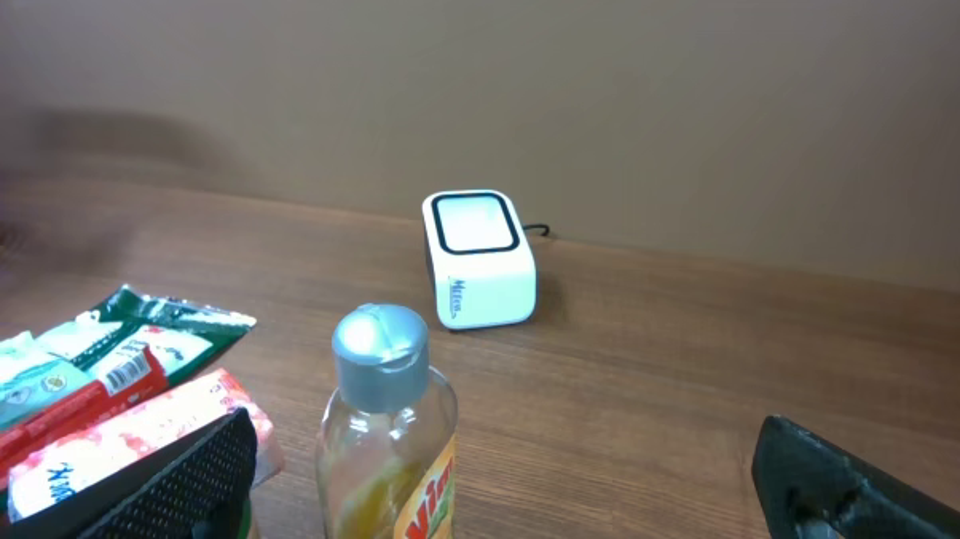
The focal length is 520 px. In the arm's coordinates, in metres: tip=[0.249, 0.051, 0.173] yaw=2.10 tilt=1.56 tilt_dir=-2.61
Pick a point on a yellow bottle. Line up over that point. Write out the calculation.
Yellow bottle: pixel (385, 445)
Going straight down, the gripper lands: below the image
Gap right in the image ≈ -0.038 m
Gap up in the image ≈ 0.058 m
Image right, in the arm's axes = (cos(yaw), sin(yaw)) = (cos(2.10), sin(2.10)) = (-0.505, 0.863)
Image up, in the arm's axes = (-sin(yaw), cos(yaw)) = (-0.863, -0.505)
Move = gap right · image right + gap up · image up = -0.038 · (-0.505, 0.863) + 0.058 · (-0.863, -0.505) = (-0.031, -0.062) m
Target = tip + move = (0.249, 0.051) + (-0.031, -0.062) = (0.218, -0.011) m
Distance to move = √((-0.031)² + (-0.062)²) = 0.069 m
Already lined up (within 0.02 m)? 0.069 ≥ 0.02, so no
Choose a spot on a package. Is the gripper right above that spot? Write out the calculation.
Package: pixel (90, 453)
Going straight down, the gripper lands: below the image
Gap right in the image ≈ -0.146 m
Gap up in the image ≈ 0.063 m
Image right, in the arm's axes = (cos(yaw), sin(yaw)) = (cos(2.10), sin(2.10)) = (-0.505, 0.863)
Image up, in the arm's axes = (-sin(yaw), cos(yaw)) = (-0.863, -0.505)
Move = gap right · image right + gap up · image up = -0.146 · (-0.505, 0.863) + 0.063 · (-0.863, -0.505) = (0.019, -0.158) m
Target = tip + move = (0.249, 0.051) + (0.019, -0.158) = (0.268, -0.107) m
Distance to move = √(0.019² + (-0.158)²) = 0.159 m
Lined up (within 0.02 m)? 0.159 ≥ 0.02, so no
